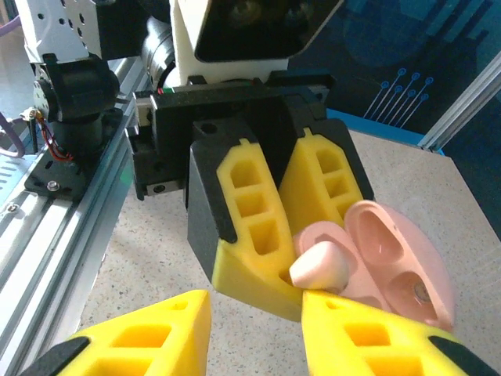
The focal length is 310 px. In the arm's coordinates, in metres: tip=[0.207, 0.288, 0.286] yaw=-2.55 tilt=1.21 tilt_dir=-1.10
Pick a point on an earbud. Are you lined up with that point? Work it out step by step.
Earbud: at (319, 265)
Going straight down, the gripper lands: below the image
Offset right in the image ≈ 0.012 m
Offset up in the image ≈ 0.005 m
Image right, in the arm's axes = (cos(yaw), sin(yaw)) = (cos(-2.55), sin(-2.55)) = (-0.830, -0.558)
Image up, in the arm's axes = (-sin(yaw), cos(yaw)) = (0.558, -0.830)
Move = offset right × image right + offset up × image up = 0.012 × (-0.830, -0.558) + 0.005 × (0.558, -0.830) = (-0.007, -0.011) m
Target = tip + move = (0.207, 0.288) + (-0.007, -0.011) = (0.200, 0.277) m
Distance to move = √((-0.007)² + (-0.011)²) = 0.013 m
Lined up (within 0.02 m)? 0.013 < 0.02, so yes
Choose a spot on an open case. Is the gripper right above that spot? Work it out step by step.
Open case: at (395, 258)
Going straight down, the gripper lands: below the image
Offset right in the image ≈ 0.039 m
Offset up in the image ≈ 0.012 m
Image right, in the arm's axes = (cos(yaw), sin(yaw)) = (cos(-2.55), sin(-2.55)) = (-0.830, -0.558)
Image up, in the arm's axes = (-sin(yaw), cos(yaw)) = (0.558, -0.830)
Move = offset right × image right + offset up × image up = 0.039 × (-0.830, -0.558) + 0.012 × (0.558, -0.830) = (-0.026, -0.032) m
Target = tip + move = (0.207, 0.288) + (-0.026, -0.032) = (0.181, 0.256) m
Distance to move = √((-0.026)² + (-0.032)²) = 0.041 m
Lined up (within 0.02 m)? 0.041 ≥ 0.02, so no
